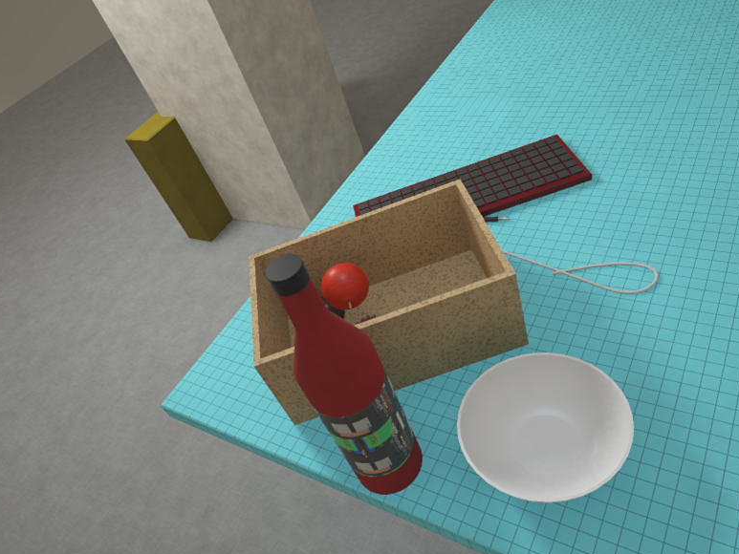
The distance from the camera to the bottle at (346, 384) comes out to 50 centimeters.
The depth of the bowl at (545, 427) is 62 centimeters.
The z-distance from the camera to the surface at (496, 251) is 66 centimeters.
The straight-line distance between the bottle at (346, 384) and the surface at (62, 516) is 141 centimeters.
Measured from the camera, the surface at (62, 516) is 154 centimeters away.
